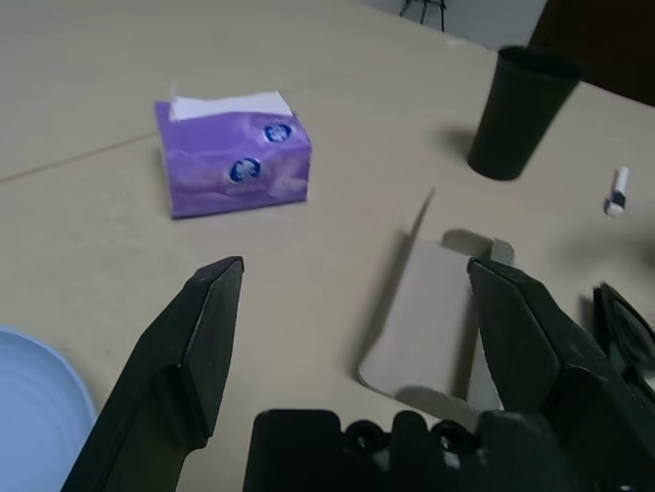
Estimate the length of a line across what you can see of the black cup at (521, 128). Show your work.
Real size ≈ 12.9 cm
Opposite edges: (507, 179), (544, 51)
Size in the image = sqrt((544 - 507)^2 + (179 - 51)^2) = 133 px
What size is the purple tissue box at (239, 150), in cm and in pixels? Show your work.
Real size ≈ 11.3 cm
Opposite edges: (164, 160), (309, 142)
Size in the image = sqrt((309 - 164)^2 + (160 - 142)^2) = 146 px
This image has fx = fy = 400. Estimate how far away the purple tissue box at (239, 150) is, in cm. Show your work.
Distance = focal length * real size / size in the image = 400 * 11.3 / 146 = 31.0 cm
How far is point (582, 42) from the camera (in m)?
1.795
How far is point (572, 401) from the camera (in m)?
0.076
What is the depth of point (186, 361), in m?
0.078
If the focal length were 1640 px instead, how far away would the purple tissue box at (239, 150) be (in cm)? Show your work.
Distance = focal length * real size / size in the image = 1640 * 11.3 / 146 = 126.9 cm
